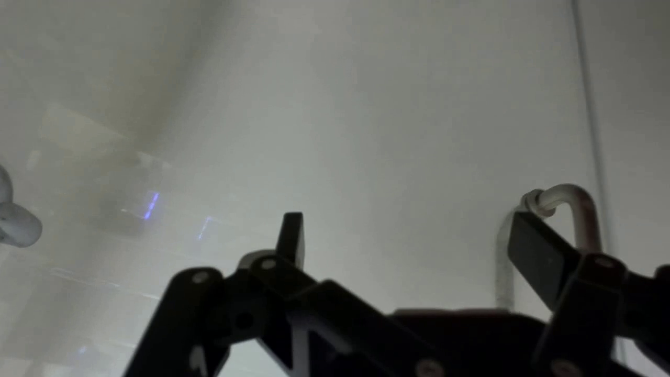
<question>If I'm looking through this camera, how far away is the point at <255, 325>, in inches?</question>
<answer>4.6 in</answer>
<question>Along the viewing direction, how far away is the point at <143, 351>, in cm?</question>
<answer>8.1 cm</answer>
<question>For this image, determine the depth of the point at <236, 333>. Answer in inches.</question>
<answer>4.3 in</answer>
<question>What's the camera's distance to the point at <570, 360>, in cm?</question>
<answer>7.1 cm</answer>
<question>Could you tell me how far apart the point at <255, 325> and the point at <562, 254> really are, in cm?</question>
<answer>10.4 cm</answer>
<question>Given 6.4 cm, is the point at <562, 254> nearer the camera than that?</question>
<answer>nope</answer>
